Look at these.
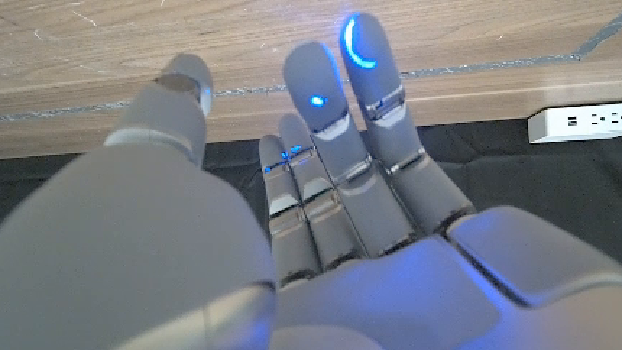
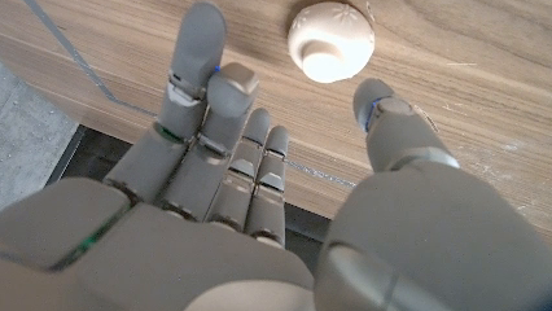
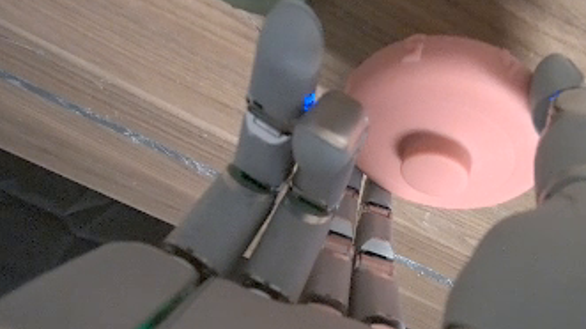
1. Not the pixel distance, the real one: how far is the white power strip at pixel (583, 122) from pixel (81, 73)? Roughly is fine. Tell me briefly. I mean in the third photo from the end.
About 692mm, straight-line.
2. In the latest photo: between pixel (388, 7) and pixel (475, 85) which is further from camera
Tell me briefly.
Farther: pixel (388, 7)
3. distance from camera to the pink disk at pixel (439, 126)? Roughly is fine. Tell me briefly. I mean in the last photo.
About 125mm.
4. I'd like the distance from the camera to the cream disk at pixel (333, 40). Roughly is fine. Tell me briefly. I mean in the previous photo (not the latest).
Estimated at 165mm.
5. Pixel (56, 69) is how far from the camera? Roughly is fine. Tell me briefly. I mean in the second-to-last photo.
Somewhere near 385mm.
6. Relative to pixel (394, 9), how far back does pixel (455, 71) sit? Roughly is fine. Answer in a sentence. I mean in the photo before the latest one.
Depth difference is 26mm.
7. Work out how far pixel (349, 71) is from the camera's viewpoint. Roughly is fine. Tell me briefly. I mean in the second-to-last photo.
Depth: 179mm.
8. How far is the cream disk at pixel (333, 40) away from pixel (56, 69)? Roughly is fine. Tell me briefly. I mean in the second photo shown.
Straight line: 414mm.
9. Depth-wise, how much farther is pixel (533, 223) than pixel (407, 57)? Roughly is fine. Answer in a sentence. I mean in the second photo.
I'd say 154mm.
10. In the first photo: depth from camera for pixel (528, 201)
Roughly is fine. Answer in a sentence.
Pixel (528, 201) sits about 551mm away.
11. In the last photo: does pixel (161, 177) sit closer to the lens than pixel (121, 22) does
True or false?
false
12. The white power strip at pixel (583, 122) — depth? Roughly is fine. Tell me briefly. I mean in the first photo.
Roughly 493mm.
